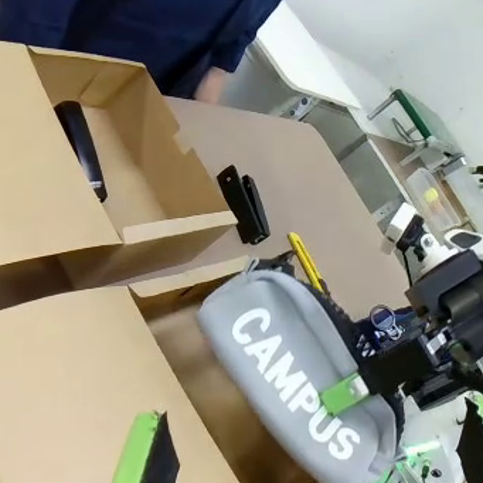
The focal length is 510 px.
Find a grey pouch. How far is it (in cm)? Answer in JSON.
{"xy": [272, 334], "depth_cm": 42.9}
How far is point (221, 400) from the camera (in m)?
0.531
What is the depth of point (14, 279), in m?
0.413
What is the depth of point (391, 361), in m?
0.401
